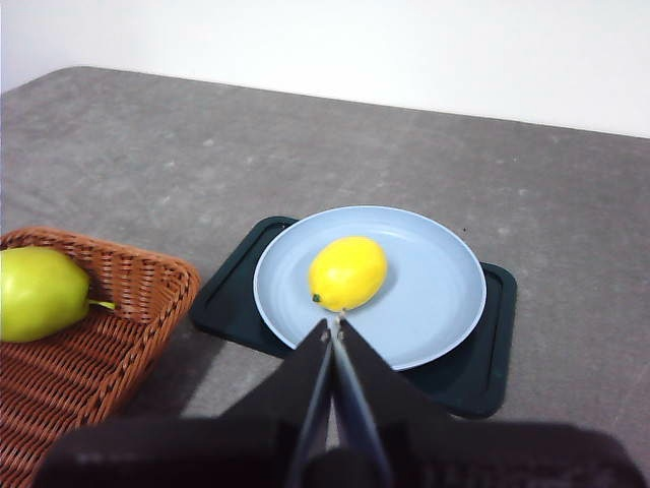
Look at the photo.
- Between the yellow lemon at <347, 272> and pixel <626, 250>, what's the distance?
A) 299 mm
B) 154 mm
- A
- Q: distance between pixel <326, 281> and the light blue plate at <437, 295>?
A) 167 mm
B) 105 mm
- B
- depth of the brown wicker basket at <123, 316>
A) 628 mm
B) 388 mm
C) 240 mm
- B
